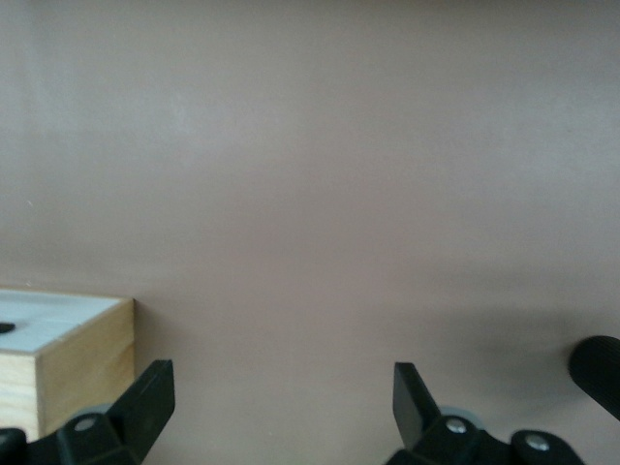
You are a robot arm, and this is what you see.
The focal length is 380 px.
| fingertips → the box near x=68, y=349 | 42.6 cm |
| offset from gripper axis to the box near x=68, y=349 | left by 29.0 cm and down by 11.7 cm |
